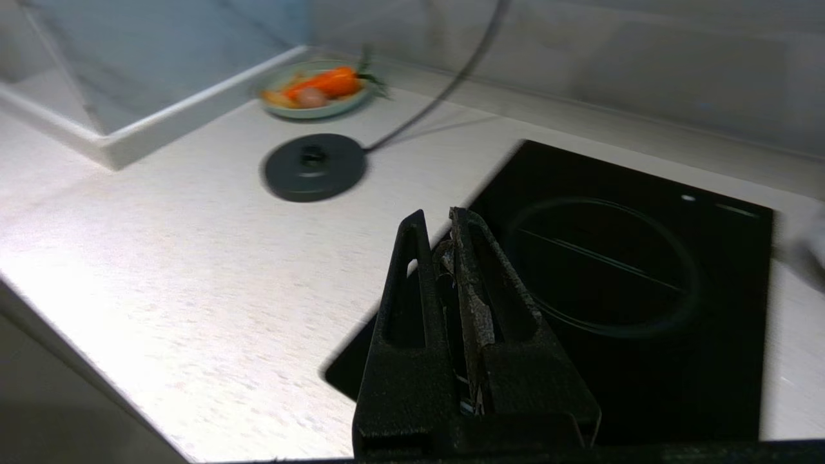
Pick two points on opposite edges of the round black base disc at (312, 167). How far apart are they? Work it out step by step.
Real size: about 13.4 cm
Edges: (263, 177), (365, 157)
Size in pixels = sqrt((365 - 263)^2 + (177 - 157)^2) = 104 px
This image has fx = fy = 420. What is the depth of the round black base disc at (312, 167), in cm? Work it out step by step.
Depth = focal length * real size / size in pixels = 420 * 13.4 / 104 = 54.1 cm
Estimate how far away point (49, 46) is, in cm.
49.7
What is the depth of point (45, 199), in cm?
53.9
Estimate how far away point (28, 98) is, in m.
0.682
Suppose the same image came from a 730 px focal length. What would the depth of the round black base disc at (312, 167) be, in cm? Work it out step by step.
Depth = focal length * real size / size in pixels = 730 * 13.4 / 104 = 94.1 cm
